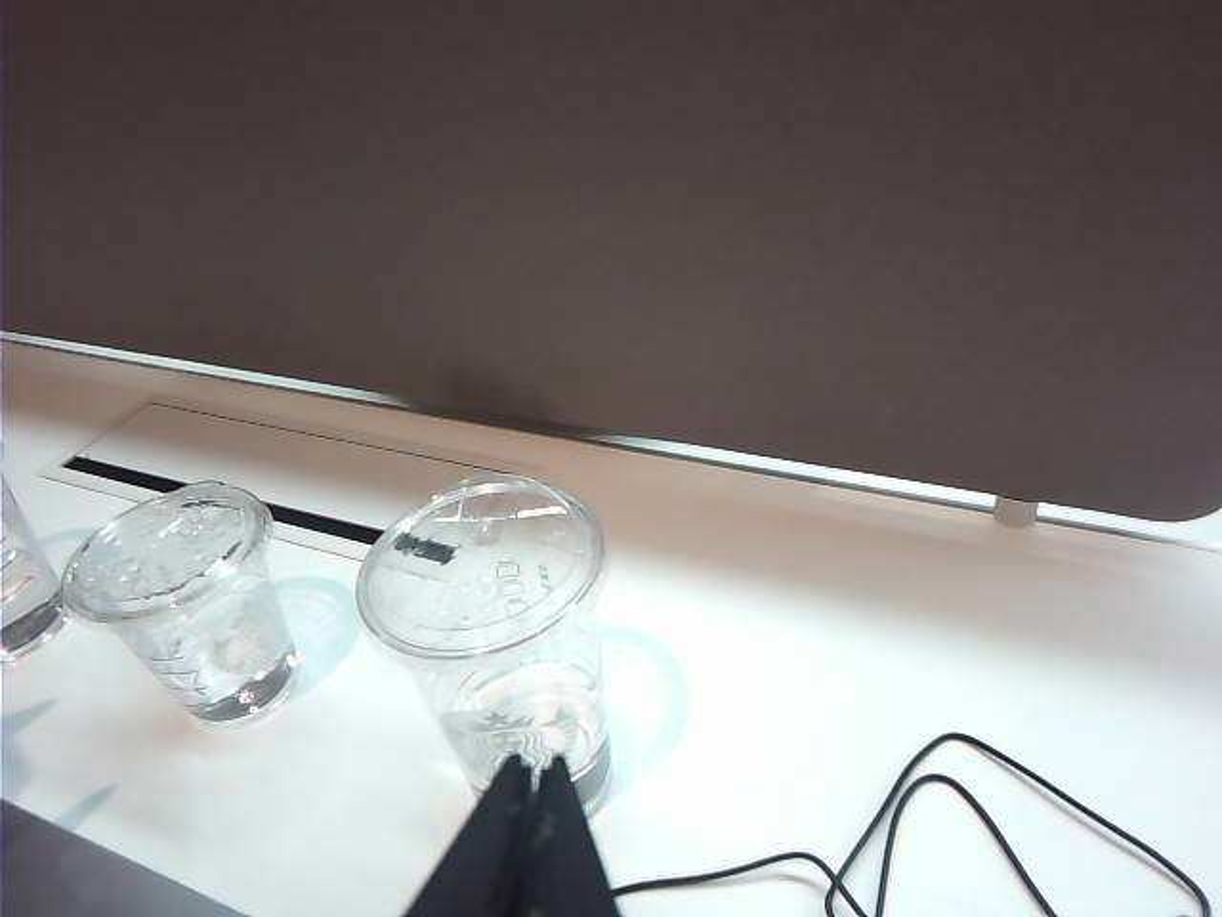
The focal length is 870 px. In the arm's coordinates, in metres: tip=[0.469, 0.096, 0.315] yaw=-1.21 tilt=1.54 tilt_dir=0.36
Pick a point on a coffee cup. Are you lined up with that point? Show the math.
Coffee cup: at (188, 621)
Spot straight below the gripper: below the picture
Error right in the picture: about -0.219 m
Error up in the picture: about 0.236 m
Picture right, in the arm's axes = (cos(yaw), sin(yaw)) = (cos(-1.21), sin(-1.21)) = (0.353, -0.936)
Picture up, in the arm's axes = (-sin(yaw), cos(yaw)) = (0.936, 0.353)
Move = error right * picture right + error up * picture up = -0.219 * (0.353, -0.936) + 0.236 * (0.936, 0.353) = (0.144, 0.288) m
Target = tip + move = (0.469, 0.096) + (0.144, 0.288) = (0.613, 0.384) m
Distance to move = sqrt(0.144^2 + 0.288^2) = 0.322 m
Lined up (within 0.02 m)? 0.322 >= 0.02, so no
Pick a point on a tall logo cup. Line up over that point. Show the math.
Tall logo cup: at (491, 642)
Spot straight below the gripper: below the picture
Error right in the picture: about -0.052 m
Error up in the picture: about 0.156 m
Picture right, in the arm's axes = (cos(yaw), sin(yaw)) = (cos(-1.21), sin(-1.21)) = (0.353, -0.936)
Picture up, in the arm's axes = (-sin(yaw), cos(yaw)) = (0.936, 0.353)
Move = error right * picture right + error up * picture up = -0.052 * (0.353, -0.936) + 0.156 * (0.936, 0.353) = (0.128, 0.104) m
Target = tip + move = (0.469, 0.096) + (0.128, 0.104) = (0.597, 0.200) m
Distance to move = sqrt(0.128^2 + 0.104^2) = 0.165 m
Lined up already (within 0.02 m)? 0.165 >= 0.02, so no
